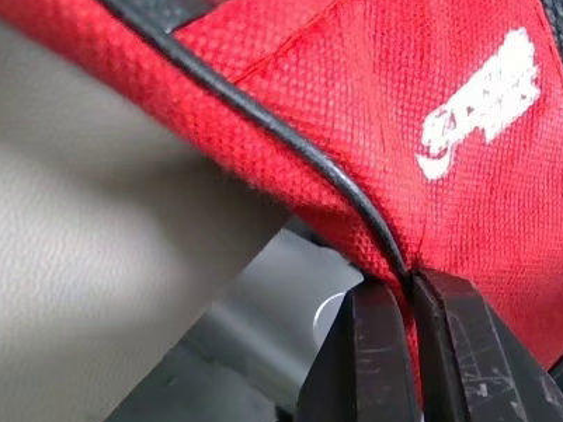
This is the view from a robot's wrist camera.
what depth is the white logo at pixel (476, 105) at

It's roughly 0.109 meters from the lens.

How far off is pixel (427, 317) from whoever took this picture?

Looks like 0.078 meters.

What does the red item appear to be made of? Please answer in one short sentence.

It appears to be made of woven fabric.

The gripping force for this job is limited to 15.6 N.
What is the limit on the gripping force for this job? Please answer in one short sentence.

The gripping force is limited to 15.6 N.

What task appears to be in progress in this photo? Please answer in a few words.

Gripping a fabric item

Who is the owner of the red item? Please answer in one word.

Unknown

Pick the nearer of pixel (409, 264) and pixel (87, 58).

That would be pixel (87, 58).

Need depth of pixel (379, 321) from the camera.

That's 0.076 meters.

